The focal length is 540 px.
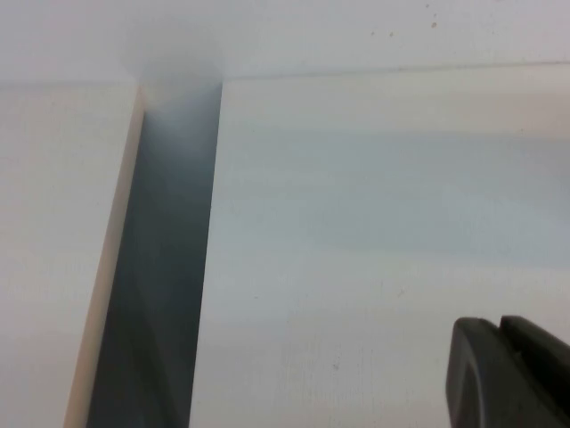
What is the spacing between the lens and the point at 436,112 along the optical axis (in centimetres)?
50.7

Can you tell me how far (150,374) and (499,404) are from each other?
2.460 ft

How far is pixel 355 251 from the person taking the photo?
0.363 metres

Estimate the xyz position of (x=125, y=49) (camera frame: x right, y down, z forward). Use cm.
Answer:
(-15.7, -17.3, 54.4)

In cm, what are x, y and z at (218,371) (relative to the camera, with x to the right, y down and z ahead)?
(-3.4, 8.2, 29.5)

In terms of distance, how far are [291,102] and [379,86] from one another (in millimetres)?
95

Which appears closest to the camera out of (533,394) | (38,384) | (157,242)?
(533,394)

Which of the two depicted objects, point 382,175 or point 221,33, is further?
point 221,33

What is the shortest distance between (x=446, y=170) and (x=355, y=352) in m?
0.198

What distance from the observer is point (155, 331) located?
2.556 feet

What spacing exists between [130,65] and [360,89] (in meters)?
0.236

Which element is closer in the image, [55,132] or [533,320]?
[533,320]

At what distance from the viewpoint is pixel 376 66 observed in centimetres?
57.5

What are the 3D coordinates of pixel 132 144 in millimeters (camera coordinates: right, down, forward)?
(-136, -71, 493)

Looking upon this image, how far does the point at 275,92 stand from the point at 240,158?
0.407 ft

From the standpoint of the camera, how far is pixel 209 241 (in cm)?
37.7

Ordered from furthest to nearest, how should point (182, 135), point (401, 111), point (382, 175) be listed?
point (182, 135)
point (401, 111)
point (382, 175)

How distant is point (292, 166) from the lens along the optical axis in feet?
1.461

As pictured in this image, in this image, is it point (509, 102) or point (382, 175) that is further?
point (509, 102)

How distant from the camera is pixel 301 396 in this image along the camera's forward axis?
28.1cm

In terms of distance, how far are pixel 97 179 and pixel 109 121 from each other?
9.5 centimetres

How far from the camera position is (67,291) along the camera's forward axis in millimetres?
345

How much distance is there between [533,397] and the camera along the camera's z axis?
7.9cm
